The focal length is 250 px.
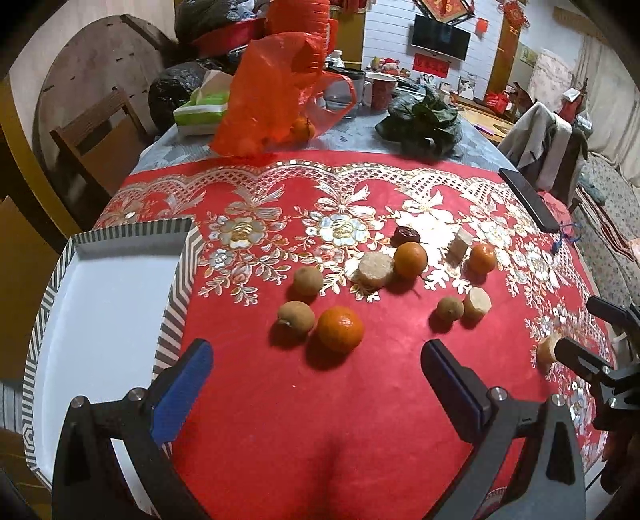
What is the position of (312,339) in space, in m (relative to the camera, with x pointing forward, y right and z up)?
(0.192, -0.004, -0.056)

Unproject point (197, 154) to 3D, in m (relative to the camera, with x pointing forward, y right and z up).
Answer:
(0.369, -0.216, 0.207)

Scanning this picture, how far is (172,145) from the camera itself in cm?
40.2

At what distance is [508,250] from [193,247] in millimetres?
371

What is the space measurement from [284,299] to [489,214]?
310 mm

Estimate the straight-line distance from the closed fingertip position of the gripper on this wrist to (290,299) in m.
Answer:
0.086

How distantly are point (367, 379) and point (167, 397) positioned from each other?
0.483ft

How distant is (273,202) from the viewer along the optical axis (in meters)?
0.283

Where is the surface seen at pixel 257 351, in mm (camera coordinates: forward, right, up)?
(185, -48, -66)

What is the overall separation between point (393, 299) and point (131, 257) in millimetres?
294

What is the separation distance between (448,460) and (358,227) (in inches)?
9.65

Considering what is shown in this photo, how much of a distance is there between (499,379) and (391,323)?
0.124m

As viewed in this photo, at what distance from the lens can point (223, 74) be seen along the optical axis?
0.344 metres

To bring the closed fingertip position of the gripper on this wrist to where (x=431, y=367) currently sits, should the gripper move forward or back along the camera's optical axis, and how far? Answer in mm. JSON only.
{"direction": "back", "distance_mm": 34}

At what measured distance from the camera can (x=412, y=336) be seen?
0.636 ft

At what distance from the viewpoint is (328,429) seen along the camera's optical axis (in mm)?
153

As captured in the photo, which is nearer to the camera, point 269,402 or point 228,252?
point 269,402

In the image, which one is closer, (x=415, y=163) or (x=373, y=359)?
(x=373, y=359)

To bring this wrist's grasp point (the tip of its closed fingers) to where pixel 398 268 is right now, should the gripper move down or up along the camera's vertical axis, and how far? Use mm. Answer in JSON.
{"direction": "up", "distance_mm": 36}

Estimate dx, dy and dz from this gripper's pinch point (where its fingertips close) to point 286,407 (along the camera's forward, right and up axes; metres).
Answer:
(0.031, -0.023, -0.067)

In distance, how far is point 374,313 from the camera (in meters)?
0.206

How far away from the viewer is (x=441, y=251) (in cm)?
24.6

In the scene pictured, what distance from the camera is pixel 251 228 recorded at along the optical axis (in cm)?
25.8

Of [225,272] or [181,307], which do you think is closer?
[181,307]

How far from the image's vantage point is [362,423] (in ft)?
0.508

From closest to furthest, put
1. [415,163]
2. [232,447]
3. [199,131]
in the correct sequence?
[232,447] < [415,163] < [199,131]

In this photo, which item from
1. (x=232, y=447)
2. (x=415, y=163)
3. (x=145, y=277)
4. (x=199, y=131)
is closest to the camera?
(x=232, y=447)
